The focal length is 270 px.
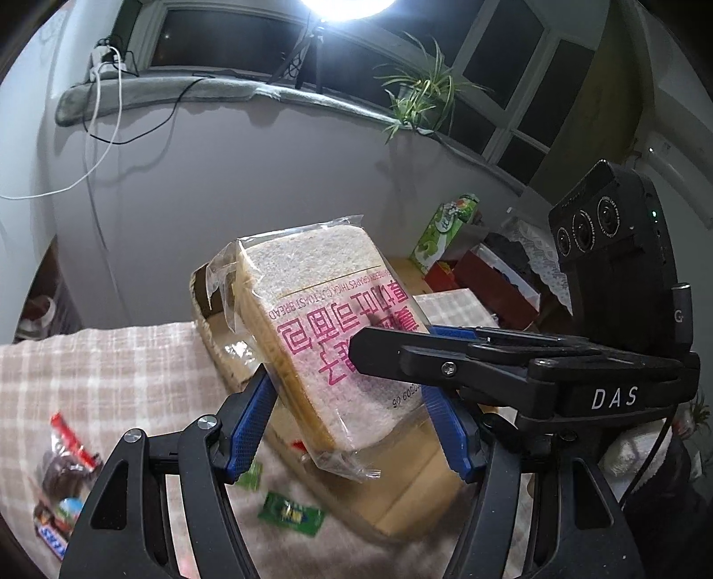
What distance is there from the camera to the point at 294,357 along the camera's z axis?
0.103 m

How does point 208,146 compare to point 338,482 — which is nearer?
point 338,482

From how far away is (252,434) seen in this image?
0.264 feet

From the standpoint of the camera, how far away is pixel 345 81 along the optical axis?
1.585ft

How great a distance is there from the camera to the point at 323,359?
108 millimetres

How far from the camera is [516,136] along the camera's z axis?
1529mm

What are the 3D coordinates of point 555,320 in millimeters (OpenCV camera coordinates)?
(1042, 124, 1113)

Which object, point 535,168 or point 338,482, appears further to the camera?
point 535,168

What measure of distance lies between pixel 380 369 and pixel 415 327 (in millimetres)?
41

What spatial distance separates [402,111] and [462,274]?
1.684ft

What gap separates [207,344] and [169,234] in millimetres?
460

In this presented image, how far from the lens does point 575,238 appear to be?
104 millimetres

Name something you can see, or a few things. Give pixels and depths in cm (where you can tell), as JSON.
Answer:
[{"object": "bagged toast bread", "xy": [331, 338], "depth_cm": 11.4}, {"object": "green sachet", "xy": [291, 511], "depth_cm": 14.5}, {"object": "worktop", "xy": [103, 369]}]

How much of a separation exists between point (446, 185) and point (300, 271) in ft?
2.637

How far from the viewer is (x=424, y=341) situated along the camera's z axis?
0.310ft

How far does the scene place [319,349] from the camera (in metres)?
0.109

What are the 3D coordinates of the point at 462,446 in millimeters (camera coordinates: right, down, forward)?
(34, 45, 69)

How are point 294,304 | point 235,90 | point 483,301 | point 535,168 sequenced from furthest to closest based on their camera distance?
point 535,168 → point 483,301 → point 235,90 → point 294,304
